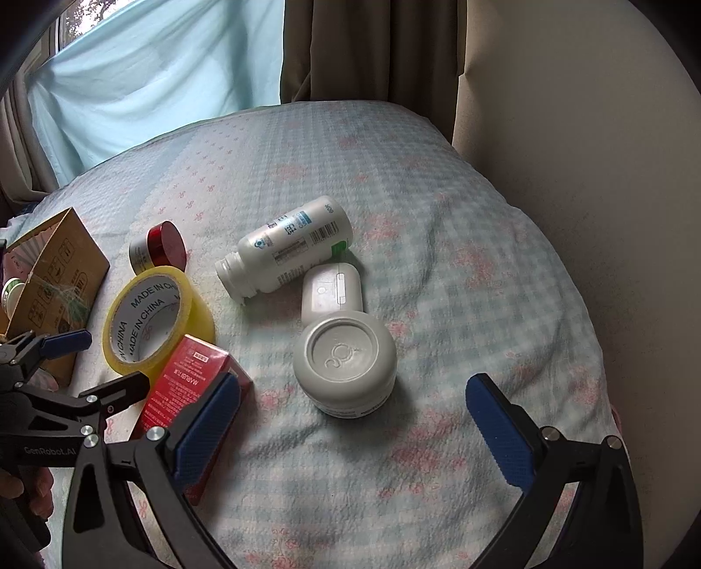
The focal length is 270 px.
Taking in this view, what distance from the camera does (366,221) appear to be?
9.85 inches

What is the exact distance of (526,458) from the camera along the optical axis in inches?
2.28

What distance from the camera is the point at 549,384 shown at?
0.505 ft

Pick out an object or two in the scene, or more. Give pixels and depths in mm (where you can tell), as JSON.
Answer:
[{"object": "white-and-green container", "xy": [11, 296]}, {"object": "window", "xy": [86, 16]}, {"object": "round grey-lidded jar", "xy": [346, 366], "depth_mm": 128}]

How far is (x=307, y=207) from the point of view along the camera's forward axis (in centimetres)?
19.6

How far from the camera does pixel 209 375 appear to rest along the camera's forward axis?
0.131m

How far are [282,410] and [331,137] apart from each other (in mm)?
400

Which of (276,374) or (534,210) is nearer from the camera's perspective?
(276,374)

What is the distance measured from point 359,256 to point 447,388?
0.420 feet

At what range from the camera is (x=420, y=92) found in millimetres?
571

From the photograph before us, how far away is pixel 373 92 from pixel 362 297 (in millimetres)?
697

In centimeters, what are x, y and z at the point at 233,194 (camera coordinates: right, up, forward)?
(-14.5, 13.1, 29.2)

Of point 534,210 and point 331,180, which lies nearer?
point 331,180

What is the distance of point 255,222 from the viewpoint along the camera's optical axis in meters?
0.258

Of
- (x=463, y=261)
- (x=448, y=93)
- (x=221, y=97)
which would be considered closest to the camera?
(x=463, y=261)

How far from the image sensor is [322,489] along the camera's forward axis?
12.2 centimetres

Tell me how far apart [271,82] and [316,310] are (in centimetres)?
90.3

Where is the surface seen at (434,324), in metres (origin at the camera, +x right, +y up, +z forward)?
(0.060, -0.017, 0.185)
